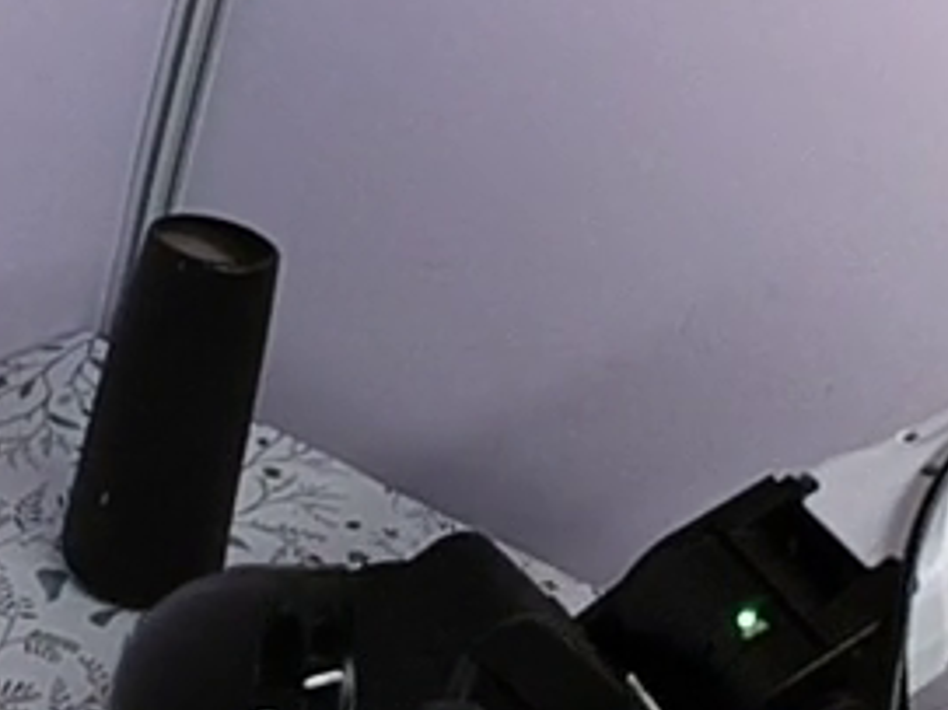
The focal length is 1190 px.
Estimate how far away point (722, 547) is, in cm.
34.6
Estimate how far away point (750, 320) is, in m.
0.788
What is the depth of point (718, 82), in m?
0.765
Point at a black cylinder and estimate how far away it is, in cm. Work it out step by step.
Pixel: (176, 400)
Edges: (96, 393), (245, 430)
Span in pixels = √((245 - 96)² + (430 - 393)²) = 154 px
Actual span ≈ 8.2 cm
Depth = focal length × actual span / span in pixels = 1190 × 8.2 / 154 = 63.4 cm
